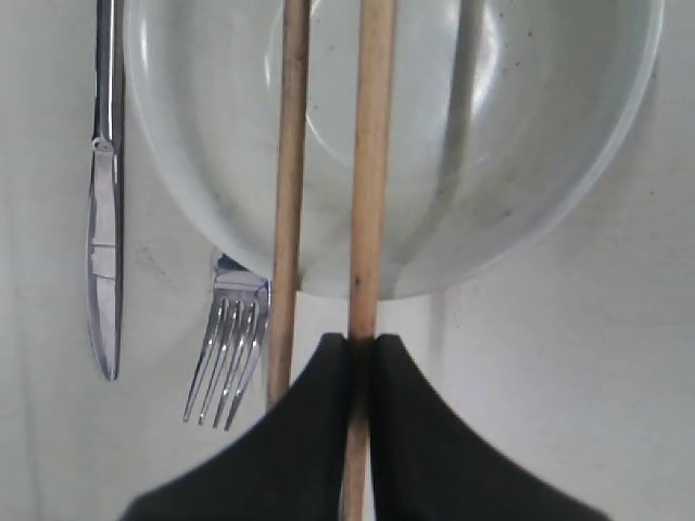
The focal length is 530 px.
Q: What's the distance to the surface at (x=635, y=459) from the camera position in centimetres? Number only.
A: 16.3
Q: Where along the depth axis is the surface at (x=433, y=152), counting from the camera in centimetres? Number only.
A: 16.7
Q: Of the surface at (x=244, y=43) and the surface at (x=228, y=384), which lies nearer to the camera?
A: surface at (x=244, y=43)
Q: What's the camera's distance to the surface at (x=173, y=145) in centimetres? Number only.
A: 14.3
Q: Estimate the distance from the camera to the surface at (x=582, y=341). Report lengths in centimetres. Number only.
A: 16.5
